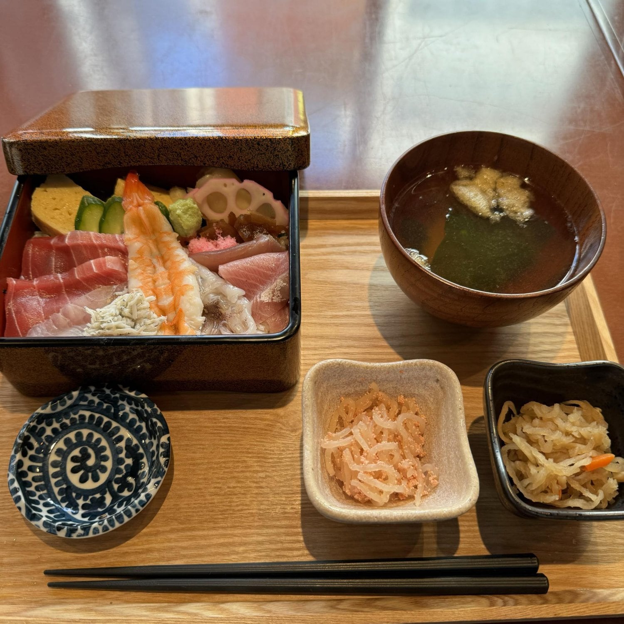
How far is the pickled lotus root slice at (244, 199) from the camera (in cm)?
37.3
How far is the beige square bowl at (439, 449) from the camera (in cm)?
29.9
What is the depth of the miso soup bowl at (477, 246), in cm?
33.8
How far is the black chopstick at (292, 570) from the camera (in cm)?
28.7
